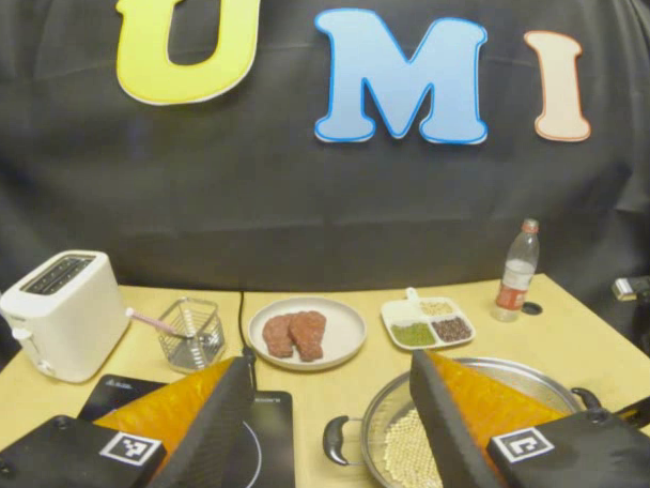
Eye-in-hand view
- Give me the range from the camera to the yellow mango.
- I can't find the yellow mango in this picture.
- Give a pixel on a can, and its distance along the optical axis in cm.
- This image doesn't seem to have a can in it.
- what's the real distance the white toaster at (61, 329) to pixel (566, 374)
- Approx. 81.7 centimetres
